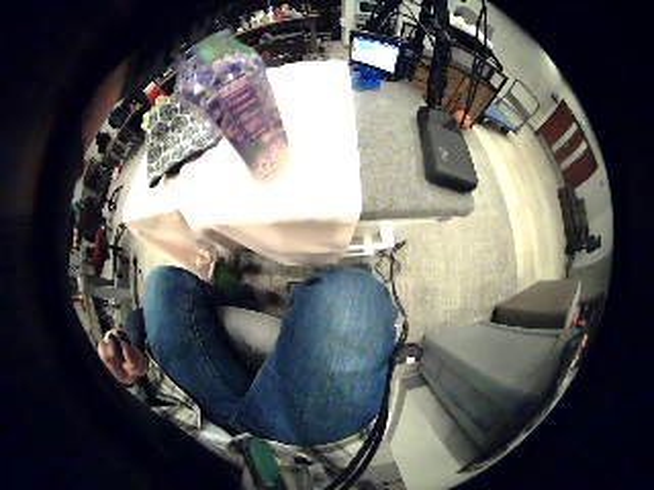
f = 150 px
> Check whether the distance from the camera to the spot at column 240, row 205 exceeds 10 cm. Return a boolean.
True
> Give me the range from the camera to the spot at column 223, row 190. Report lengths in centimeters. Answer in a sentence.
Seen from the camera, the spot at column 223, row 190 lies at a depth of 17.5 cm.
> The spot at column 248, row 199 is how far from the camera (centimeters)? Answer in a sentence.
The picture puts the spot at column 248, row 199 at a depth of 16.8 cm.
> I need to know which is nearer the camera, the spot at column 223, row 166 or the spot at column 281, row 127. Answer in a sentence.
Between the spot at column 223, row 166 and the spot at column 281, row 127, the lens is nearest to the spot at column 281, row 127.
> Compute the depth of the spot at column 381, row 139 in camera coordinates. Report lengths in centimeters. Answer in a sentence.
In this image, the depth of the spot at column 381, row 139 is roughly 18.3 cm.
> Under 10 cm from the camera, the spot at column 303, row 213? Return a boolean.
False
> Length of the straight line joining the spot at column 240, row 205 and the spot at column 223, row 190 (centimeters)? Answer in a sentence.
In the real scene, the spot at column 240, row 205 and the spot at column 223, row 190 are separated by 4.1 cm, point to point.
